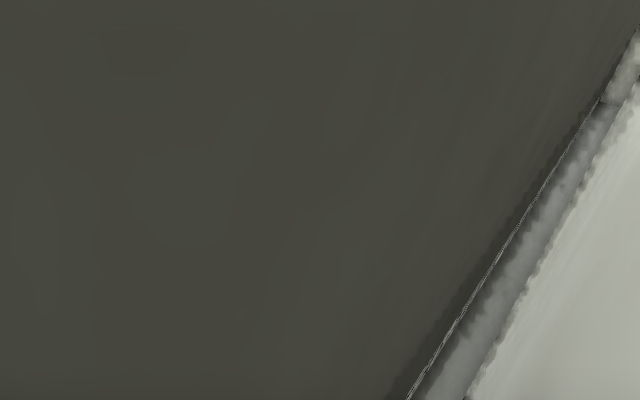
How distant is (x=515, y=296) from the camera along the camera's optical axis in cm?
124.8

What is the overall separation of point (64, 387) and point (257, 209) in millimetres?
75

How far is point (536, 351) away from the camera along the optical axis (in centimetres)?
16.6

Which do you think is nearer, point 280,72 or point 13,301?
point 13,301

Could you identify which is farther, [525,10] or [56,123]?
[525,10]

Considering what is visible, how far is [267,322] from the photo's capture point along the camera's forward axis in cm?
19.5

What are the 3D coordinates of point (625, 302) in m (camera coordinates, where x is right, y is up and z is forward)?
(0.057, -0.019, 0.079)

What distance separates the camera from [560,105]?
0.783 metres

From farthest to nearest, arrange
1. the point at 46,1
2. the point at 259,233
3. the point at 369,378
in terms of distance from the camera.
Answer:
the point at 369,378 > the point at 259,233 > the point at 46,1

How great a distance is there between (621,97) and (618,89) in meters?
0.044

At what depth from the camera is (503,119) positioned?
42.1cm

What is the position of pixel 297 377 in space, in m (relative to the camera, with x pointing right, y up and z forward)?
(-0.014, -0.112, 0.266)

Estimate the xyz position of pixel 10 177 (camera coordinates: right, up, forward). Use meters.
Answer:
(-0.058, 0.004, 0.079)

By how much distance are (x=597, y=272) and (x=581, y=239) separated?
5.19 inches

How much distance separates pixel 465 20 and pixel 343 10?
0.117m

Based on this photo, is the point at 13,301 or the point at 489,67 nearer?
the point at 13,301

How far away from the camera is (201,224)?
0.420 feet

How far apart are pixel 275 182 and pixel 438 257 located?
364mm

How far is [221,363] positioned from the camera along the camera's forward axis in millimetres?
178

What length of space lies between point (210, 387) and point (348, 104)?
13.2 cm

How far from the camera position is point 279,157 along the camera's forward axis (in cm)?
14.5

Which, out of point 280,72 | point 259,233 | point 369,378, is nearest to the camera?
point 280,72

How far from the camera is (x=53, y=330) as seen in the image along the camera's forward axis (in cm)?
10.2
